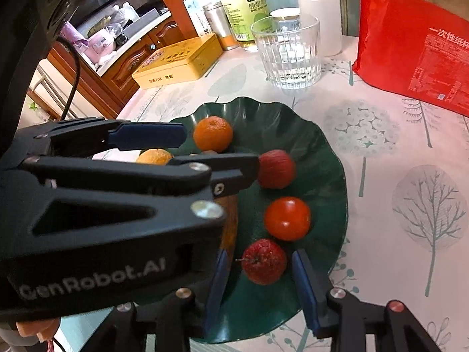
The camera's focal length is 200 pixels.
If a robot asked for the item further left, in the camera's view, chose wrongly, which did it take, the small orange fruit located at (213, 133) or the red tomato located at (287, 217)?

the red tomato

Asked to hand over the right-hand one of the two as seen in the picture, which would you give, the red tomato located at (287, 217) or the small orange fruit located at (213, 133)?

the red tomato

